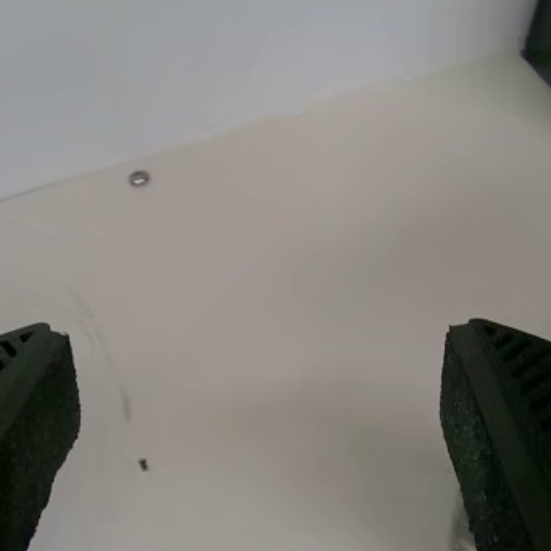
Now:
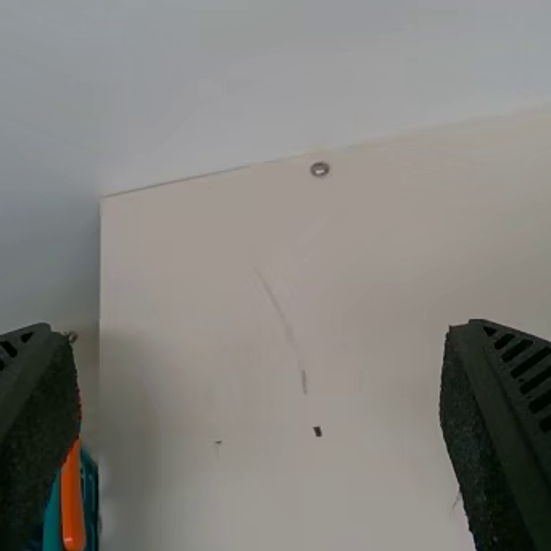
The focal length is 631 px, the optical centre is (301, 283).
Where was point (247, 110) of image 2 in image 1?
[46, 122]
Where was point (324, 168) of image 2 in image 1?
[143, 177]
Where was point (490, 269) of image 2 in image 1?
[317, 269]
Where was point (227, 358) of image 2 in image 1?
hidden
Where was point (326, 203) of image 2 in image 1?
[146, 214]
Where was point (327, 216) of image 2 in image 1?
[148, 228]
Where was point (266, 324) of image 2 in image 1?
[86, 354]
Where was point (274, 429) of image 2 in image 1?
[97, 468]
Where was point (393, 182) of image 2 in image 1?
[217, 185]
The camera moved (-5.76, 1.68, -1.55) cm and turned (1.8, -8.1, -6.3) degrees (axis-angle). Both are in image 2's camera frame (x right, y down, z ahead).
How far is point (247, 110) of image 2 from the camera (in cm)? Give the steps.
Match in image 1: (46, 122)
Lens distortion: small
Corrected for the turn = (46, 122) rotated by (-1.8, 8.1, 6.3) degrees = (163, 129)
Shift in x = 163 - 247 = -84 px
Pixels from centre = 163 - 301 = -138 px
Depth = (focal length · move right - pixels from centre · move ahead) / shift = (631 · (-5.76) - (-138) · (-1.55)) / (-84) = (-3634.56 - 213.9) / (-84) = -3848.46 / (-84) = 45.8 cm
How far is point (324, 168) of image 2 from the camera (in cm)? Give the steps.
Match in image 1: (143, 177)
Lens distortion: small
Corrected for the turn = (143, 177) rotated by (-1.8, 8.1, 6.3) degrees = (247, 188)
Shift in x = 247 - 324 = -77 px
Pixels from centre = 247 - 301 = -54 px
Depth = (focal length · move right - pixels from centre · move ahead) / shift = (631 · (-5.76) - (-54) · (-1.55)) / (-77) = (-3634.56 - 83.7) / (-77) = -3718.26 / (-77) = 48.3 cm
